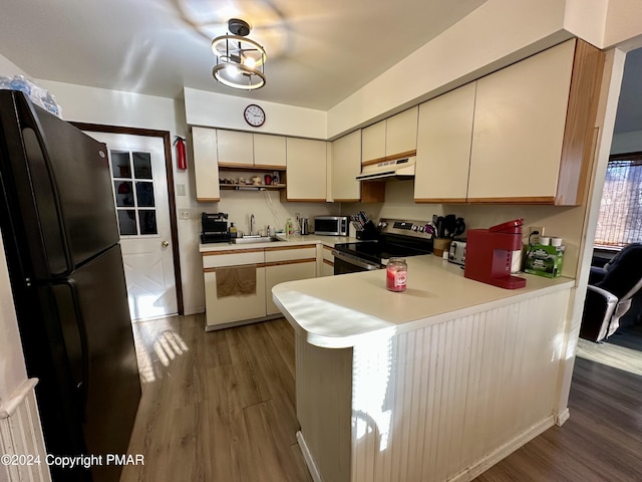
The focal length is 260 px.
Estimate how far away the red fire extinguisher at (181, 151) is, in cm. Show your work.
Opposite edges: (179, 136), (182, 170)
Actual size ≈ 38.8 cm
Size in pixels = √((182 − 179)² + (170 − 136)²) = 34 px
Distance from the camera = focal length × actual size / size in pixels = 260 × 38.8 / 34 = 296.7 cm
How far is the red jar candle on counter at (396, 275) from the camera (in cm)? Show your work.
Opposite edges: (397, 257), (396, 292)
Actual size ≈ 16.8 cm
Size in pixels = √((397 − 396)² + (292 − 257)²) = 35 px
Distance from the camera = focal length × actual size / size in pixels = 260 × 16.8 / 35 = 124.8 cm
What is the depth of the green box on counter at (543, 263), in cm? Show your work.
Opposite edges: (524, 260), (563, 260)
Actual size ≈ 22.8 cm
Size in pixels = 563 − 524 = 39 px
Distance from the camera = focal length × actual size / size in pixels = 260 × 22.8 / 39 = 152.0 cm
